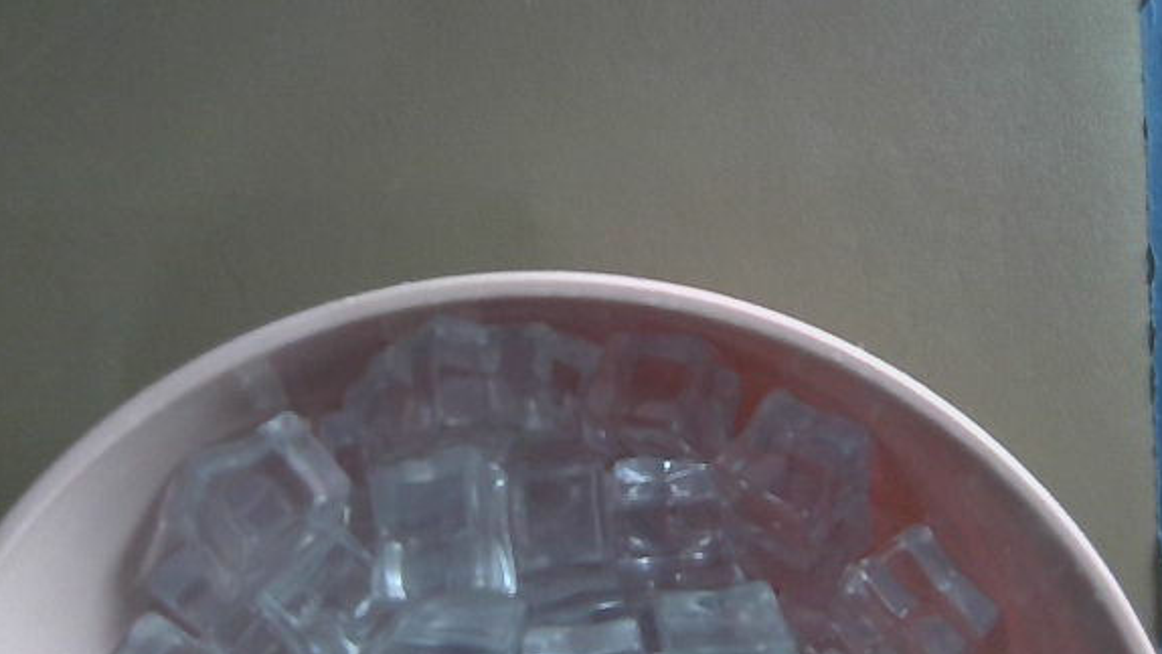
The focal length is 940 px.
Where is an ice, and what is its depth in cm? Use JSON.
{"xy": [442, 505], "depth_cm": 17.8}
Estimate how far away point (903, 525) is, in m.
0.19
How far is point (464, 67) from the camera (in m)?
0.23
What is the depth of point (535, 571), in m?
0.18
